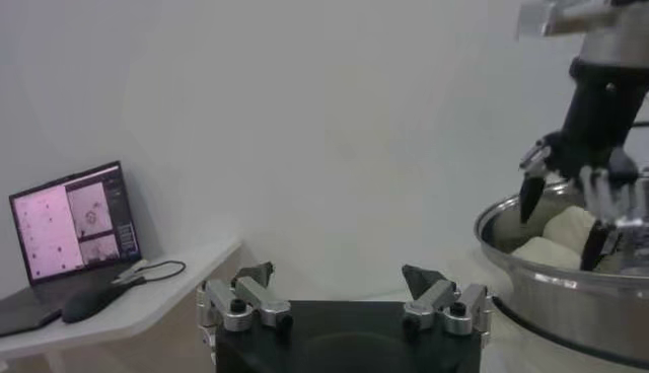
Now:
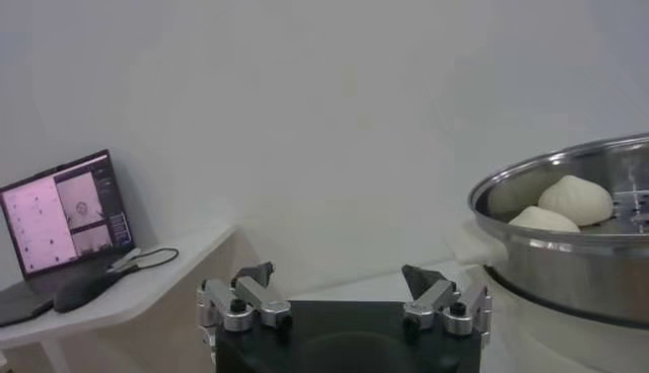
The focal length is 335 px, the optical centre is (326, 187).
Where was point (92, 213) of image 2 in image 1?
[101, 222]
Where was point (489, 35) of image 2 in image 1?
[496, 64]
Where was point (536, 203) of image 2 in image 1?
[541, 233]
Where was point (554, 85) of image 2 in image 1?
[559, 114]
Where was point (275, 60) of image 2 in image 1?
[286, 80]
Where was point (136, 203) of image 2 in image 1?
[144, 214]
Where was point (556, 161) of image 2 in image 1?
[560, 191]
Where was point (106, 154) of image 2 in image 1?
[118, 165]
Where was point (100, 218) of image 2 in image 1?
[109, 227]
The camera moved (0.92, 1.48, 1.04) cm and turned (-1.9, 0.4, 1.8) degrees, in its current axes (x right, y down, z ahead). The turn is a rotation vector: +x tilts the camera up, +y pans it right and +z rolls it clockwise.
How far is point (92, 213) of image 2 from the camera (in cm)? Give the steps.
In image 1: (101, 222)
Lens distortion: small
Without the rotation = (101, 222) rotated by (1.9, -0.4, -1.8) degrees = (99, 218)
Parallax in x = 99 − 92 = 7 px, too small to triangulate
Depth ≈ 78.2 cm
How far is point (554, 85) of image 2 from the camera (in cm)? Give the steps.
In image 1: (559, 114)
Lens distortion: small
Without the rotation = (559, 114) rotated by (1.9, -0.4, -1.8) degrees = (555, 95)
Parallax in y = 95 − 85 = 10 px
Pixels from centre = 95 − 187 = -92 px
Depth = (focal length × move down − pixels from centre × move ahead) ÷ parallax = (335 × 1.48 − (-92) × 1.04) ÷ 10 = (495.8 − (-95.68)) ÷ 10 = 591.48 ÷ 10 = 59.1 cm
